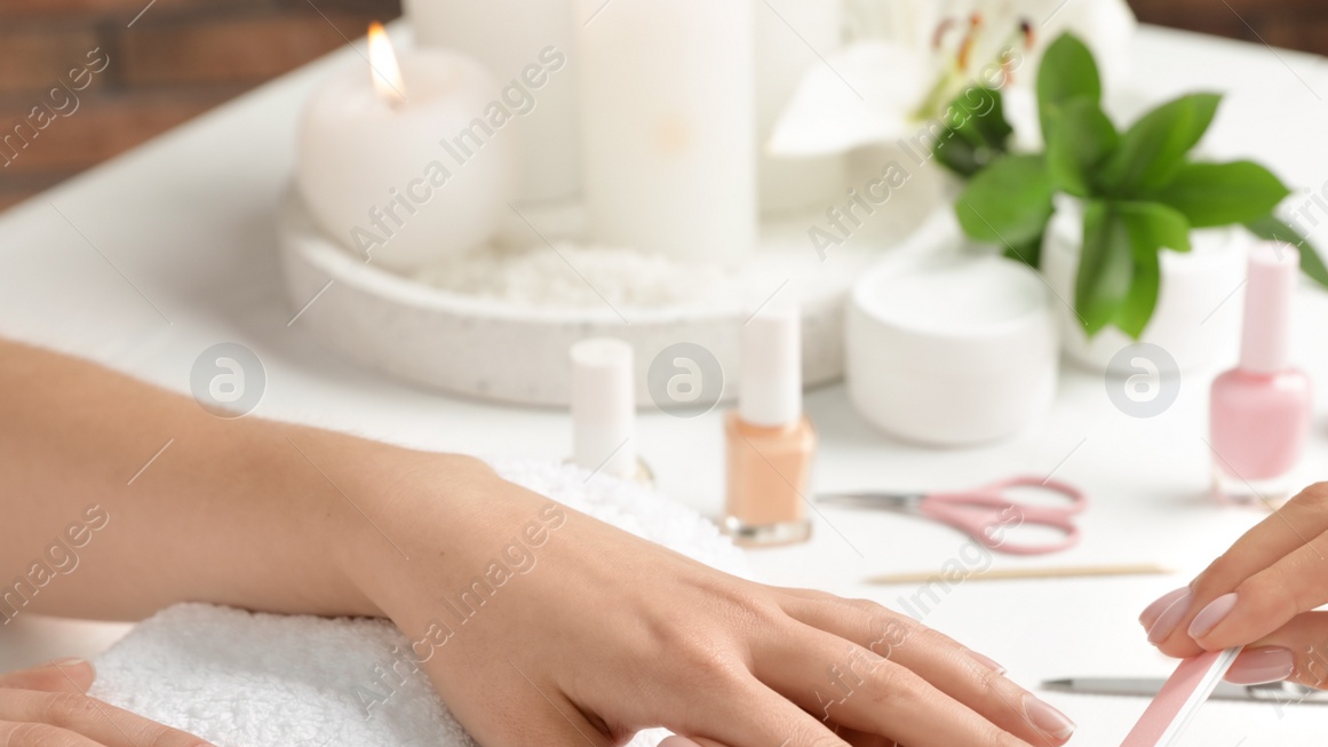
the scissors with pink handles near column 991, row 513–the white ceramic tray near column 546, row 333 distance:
17.2cm
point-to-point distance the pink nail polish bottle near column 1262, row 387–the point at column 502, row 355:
26.9cm
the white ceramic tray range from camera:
93.7cm
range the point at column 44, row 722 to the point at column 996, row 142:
44.7cm
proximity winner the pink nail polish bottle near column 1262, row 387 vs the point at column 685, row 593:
The point at column 685, row 593
